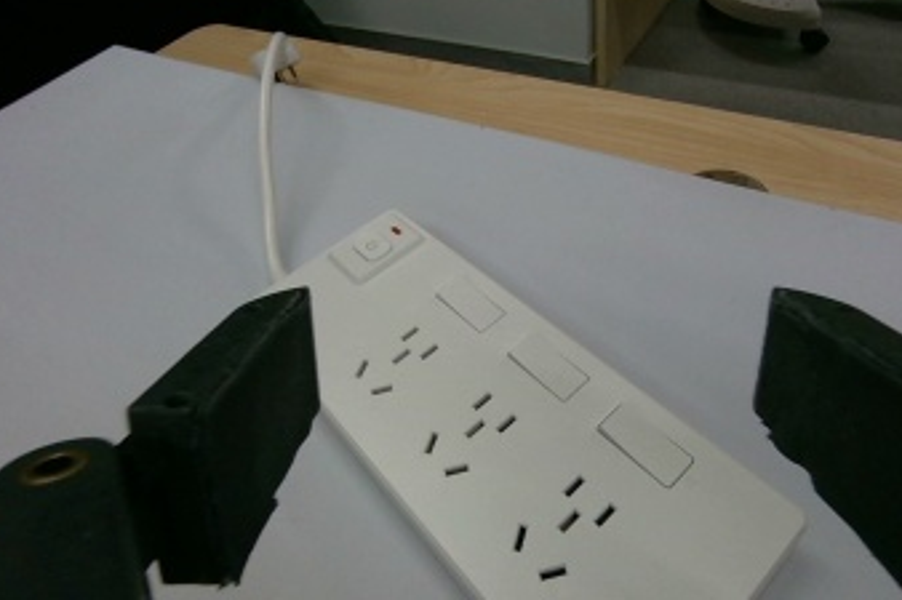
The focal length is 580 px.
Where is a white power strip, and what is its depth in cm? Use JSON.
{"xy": [569, 497], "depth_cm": 18.0}
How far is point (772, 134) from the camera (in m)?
0.36
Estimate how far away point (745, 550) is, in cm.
16.3
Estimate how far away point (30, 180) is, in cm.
39.8
